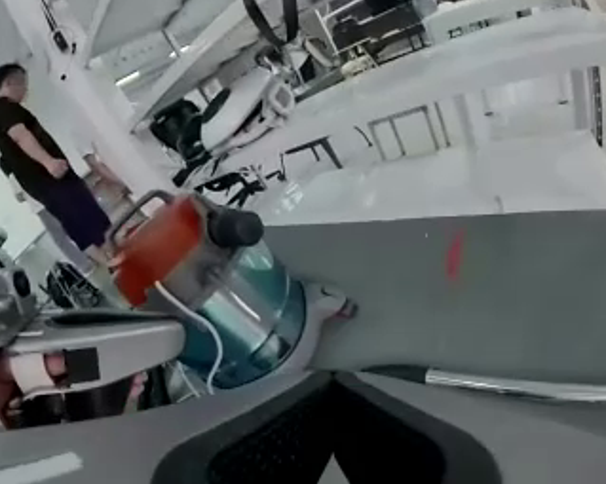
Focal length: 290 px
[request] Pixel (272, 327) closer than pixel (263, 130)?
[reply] yes
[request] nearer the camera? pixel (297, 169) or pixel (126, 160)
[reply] pixel (126, 160)
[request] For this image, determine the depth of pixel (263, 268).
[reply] 21.1 in
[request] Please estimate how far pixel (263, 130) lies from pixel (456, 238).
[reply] 32.1 in
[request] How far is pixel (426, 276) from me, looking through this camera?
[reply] 24.8 in
